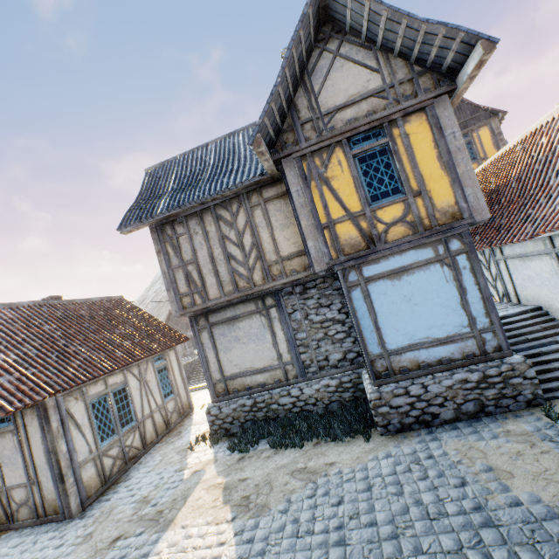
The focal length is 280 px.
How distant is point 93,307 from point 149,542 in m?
9.47

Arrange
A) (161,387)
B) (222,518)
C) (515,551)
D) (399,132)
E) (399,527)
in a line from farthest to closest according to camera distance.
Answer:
(161,387) → (399,132) → (222,518) → (399,527) → (515,551)

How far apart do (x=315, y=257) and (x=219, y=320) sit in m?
3.94

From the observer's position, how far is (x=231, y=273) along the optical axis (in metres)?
8.26

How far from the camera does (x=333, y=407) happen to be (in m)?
8.09

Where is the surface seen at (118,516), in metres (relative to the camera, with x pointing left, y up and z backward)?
(3.62, -5.33, -6.28)

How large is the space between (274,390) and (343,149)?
6.98 meters

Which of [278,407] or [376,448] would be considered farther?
[278,407]

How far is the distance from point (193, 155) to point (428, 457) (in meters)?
11.3

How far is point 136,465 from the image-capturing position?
28.0 feet

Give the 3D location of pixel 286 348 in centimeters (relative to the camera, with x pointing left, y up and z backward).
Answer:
(-20, -210, -857)

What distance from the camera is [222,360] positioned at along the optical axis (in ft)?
29.4

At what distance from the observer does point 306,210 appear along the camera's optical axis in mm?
7000

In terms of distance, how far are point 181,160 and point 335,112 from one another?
253 inches

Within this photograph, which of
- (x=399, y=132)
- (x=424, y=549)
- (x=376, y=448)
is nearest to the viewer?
(x=424, y=549)

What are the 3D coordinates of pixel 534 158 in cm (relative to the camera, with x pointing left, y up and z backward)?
(-699, 331, -765)

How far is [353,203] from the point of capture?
22.2 feet

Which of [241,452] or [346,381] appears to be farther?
[346,381]

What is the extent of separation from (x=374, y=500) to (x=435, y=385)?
2.71 m

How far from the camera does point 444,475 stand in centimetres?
470

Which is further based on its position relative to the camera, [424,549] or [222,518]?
[222,518]

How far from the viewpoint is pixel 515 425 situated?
536 cm

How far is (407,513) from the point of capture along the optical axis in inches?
166
